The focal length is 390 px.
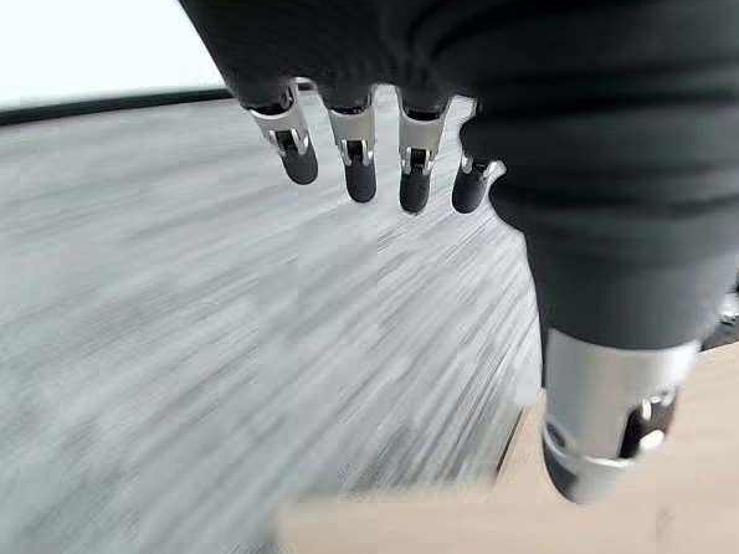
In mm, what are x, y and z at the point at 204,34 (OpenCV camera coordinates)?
(-32, -47, 82)

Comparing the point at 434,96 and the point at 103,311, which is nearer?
the point at 434,96

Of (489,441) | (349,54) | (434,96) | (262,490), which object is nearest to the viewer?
(349,54)

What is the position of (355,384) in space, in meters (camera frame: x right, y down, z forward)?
(-0.031, 0.241, 0.859)

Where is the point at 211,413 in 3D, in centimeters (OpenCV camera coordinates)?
(-27.2, 23.5, 66.9)

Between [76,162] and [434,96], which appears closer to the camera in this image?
[434,96]

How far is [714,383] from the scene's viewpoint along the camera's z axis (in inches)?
28.33

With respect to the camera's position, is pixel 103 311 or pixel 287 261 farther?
pixel 287 261

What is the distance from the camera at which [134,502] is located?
556mm

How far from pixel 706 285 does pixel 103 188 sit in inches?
35.94

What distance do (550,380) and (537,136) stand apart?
5.1 centimetres

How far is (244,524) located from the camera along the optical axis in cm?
61.3

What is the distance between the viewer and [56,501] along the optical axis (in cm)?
51.2

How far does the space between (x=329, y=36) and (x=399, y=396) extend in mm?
904

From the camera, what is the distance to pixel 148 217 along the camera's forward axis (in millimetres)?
786

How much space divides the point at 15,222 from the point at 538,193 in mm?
839

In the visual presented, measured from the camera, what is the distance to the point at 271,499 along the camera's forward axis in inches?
25.63

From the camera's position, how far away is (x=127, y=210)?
0.77 metres

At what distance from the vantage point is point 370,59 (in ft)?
0.26

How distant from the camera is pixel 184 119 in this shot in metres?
0.96

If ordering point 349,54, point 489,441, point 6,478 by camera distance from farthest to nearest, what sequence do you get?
point 489,441 → point 6,478 → point 349,54

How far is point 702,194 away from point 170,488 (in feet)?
2.37

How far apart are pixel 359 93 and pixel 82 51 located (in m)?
0.80
